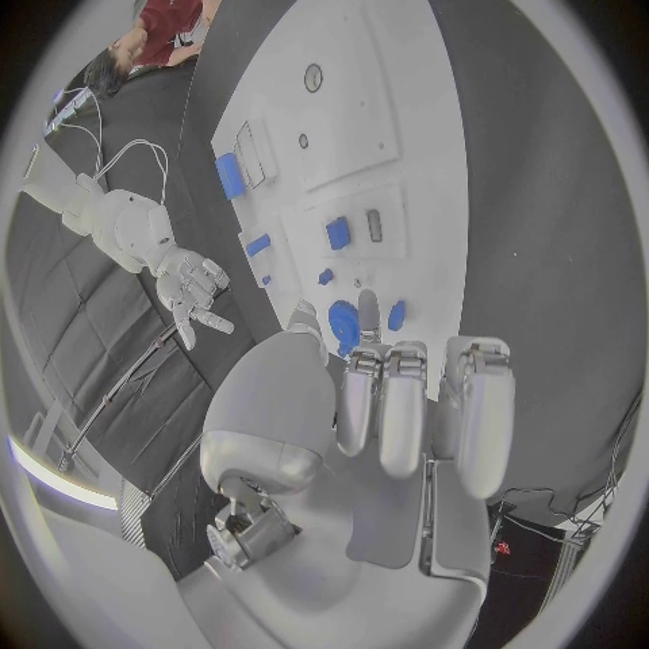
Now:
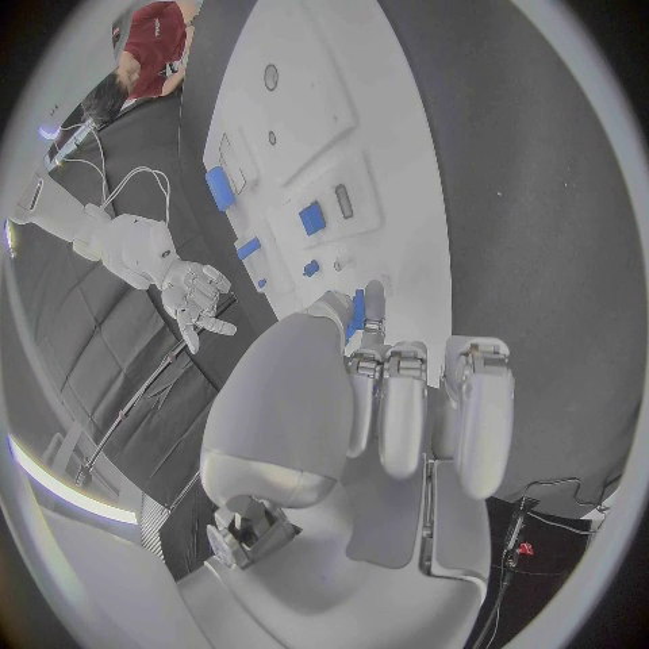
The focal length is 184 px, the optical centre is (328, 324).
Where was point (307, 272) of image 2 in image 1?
[322, 280]
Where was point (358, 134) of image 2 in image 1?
[400, 166]
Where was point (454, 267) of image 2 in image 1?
[466, 304]
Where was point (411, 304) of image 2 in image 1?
[422, 328]
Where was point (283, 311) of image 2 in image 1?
[284, 310]
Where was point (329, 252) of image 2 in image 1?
[349, 267]
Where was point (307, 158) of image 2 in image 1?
[342, 174]
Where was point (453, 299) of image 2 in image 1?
[460, 330]
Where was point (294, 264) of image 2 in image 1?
[306, 269]
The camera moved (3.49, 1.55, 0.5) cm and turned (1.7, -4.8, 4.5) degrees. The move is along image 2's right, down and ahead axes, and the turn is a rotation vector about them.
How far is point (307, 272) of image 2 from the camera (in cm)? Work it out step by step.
In image 1: (322, 280)
Lens distortion: too large to triangulate
Depth by eye: about 22.7 cm
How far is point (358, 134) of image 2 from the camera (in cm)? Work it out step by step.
In image 1: (400, 166)
Lens distortion: too large to triangulate
Depth by eye: about 10.9 cm
